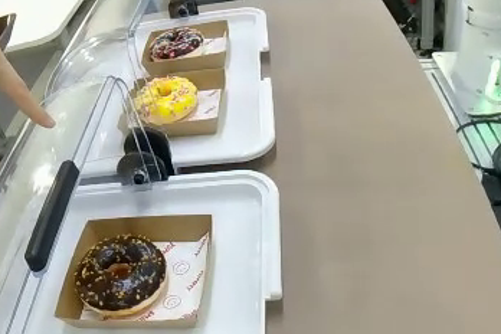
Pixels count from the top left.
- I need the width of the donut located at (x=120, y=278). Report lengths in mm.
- Maybe 91 mm.
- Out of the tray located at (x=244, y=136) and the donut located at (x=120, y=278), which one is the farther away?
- The tray is further away.
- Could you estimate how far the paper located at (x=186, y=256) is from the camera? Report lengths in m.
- The depth is 0.541 m.
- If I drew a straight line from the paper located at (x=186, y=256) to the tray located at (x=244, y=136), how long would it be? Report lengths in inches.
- Looks like 8.0 in.
